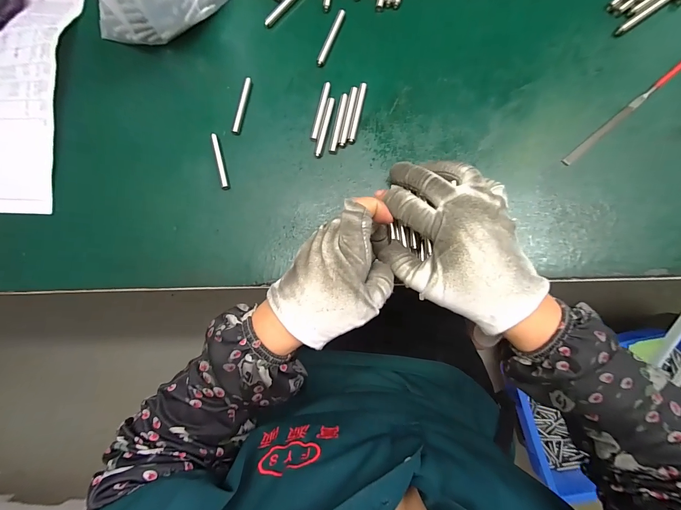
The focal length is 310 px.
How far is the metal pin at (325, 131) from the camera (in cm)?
30.1
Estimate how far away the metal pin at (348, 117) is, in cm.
29.7
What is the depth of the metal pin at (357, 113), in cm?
29.8
